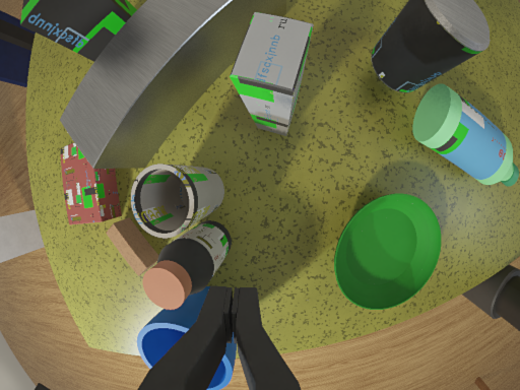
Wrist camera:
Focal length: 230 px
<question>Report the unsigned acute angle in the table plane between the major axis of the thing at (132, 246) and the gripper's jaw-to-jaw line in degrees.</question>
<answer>48°</answer>
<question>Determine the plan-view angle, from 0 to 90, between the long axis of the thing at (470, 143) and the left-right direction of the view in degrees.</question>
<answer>21°</answer>
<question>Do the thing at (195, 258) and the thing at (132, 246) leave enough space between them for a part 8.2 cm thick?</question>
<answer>no</answer>
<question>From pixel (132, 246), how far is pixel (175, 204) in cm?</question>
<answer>7.1 cm</answer>
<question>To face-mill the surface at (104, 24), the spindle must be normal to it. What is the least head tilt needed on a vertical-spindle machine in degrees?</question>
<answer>90°</answer>
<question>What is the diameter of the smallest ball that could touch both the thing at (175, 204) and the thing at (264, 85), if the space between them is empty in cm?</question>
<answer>5.9 cm</answer>
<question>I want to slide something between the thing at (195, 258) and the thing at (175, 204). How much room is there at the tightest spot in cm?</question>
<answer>0.6 cm</answer>
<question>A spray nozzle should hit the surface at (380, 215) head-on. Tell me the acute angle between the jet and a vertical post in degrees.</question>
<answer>1°</answer>
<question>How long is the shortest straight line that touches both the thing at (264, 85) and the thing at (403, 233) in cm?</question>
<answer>9.2 cm</answer>
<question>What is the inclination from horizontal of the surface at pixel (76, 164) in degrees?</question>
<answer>0°</answer>
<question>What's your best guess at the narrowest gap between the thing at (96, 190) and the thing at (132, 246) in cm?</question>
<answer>0.9 cm</answer>
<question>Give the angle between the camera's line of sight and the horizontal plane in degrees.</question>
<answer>82°</answer>
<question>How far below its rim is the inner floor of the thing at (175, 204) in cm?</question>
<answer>7.8 cm</answer>
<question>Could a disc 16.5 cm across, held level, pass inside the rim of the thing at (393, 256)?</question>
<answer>no</answer>
